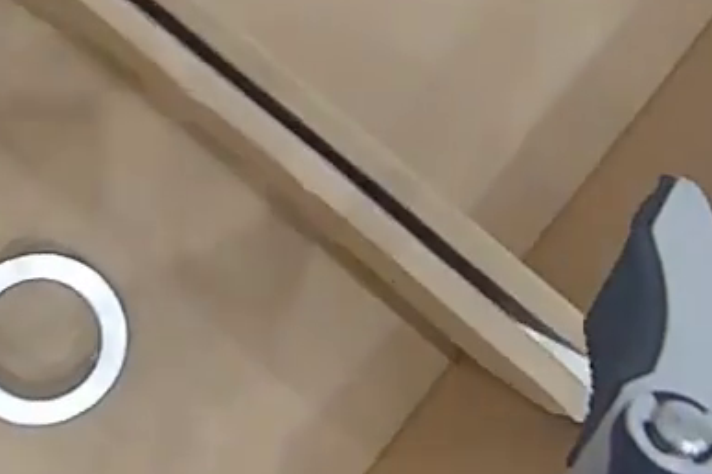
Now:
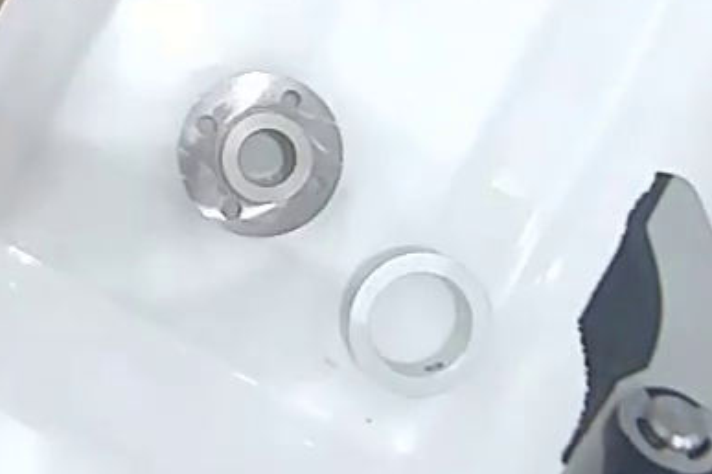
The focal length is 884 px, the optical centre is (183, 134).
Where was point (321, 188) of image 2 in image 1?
out of view
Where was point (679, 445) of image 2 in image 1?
on the gripper
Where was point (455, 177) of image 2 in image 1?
out of view
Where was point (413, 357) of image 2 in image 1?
out of view
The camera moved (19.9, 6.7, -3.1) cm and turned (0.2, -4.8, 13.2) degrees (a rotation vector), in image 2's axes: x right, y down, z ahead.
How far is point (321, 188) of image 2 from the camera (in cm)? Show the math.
Match in image 1: out of view, so can't triangulate
Estimated depth ≈ 29.9 cm
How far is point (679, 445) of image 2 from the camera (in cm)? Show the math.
Match in image 1: it moves with the camera, so can't triangulate
Estimated depth ≈ 7.9 cm
